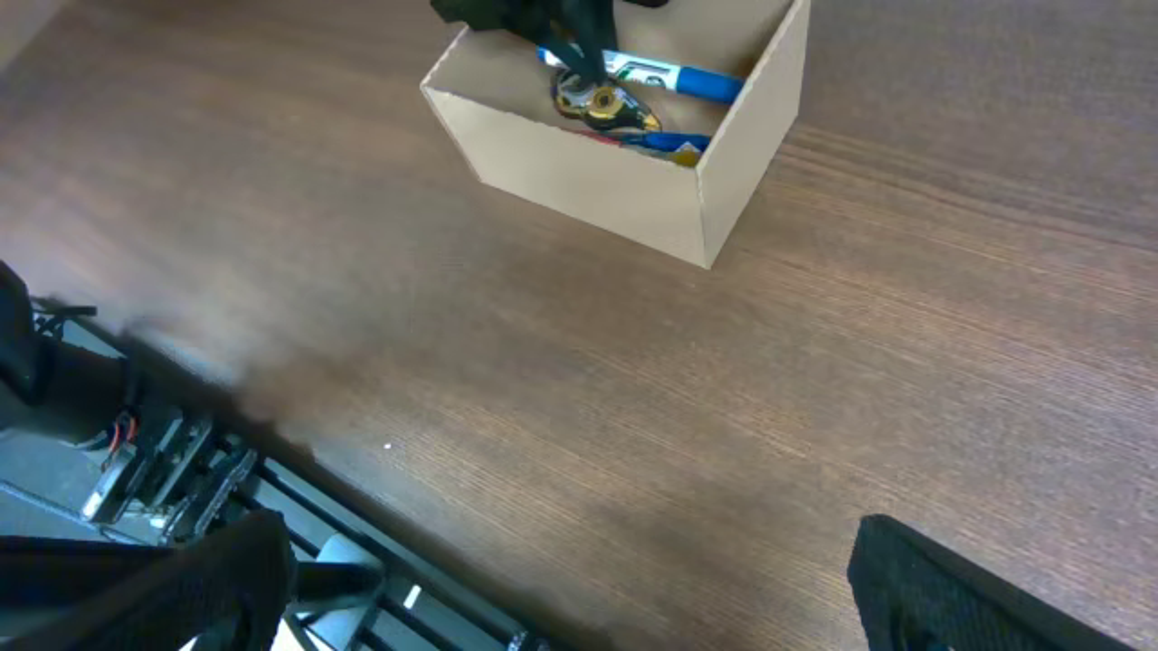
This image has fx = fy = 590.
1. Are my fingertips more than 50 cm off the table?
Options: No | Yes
No
